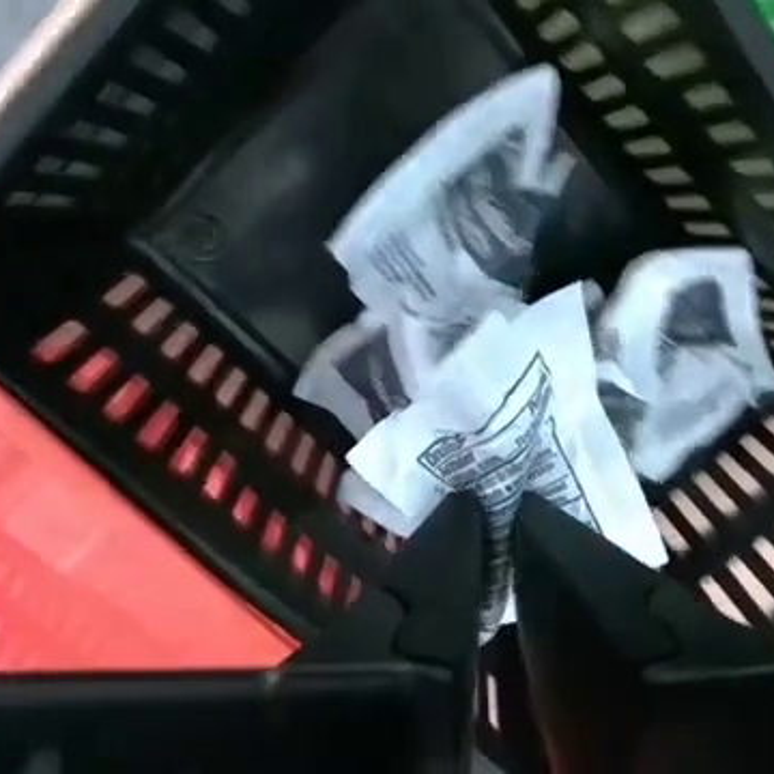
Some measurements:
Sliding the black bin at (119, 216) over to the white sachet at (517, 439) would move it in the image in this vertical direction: down.
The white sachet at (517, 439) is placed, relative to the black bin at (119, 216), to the right in this shot.
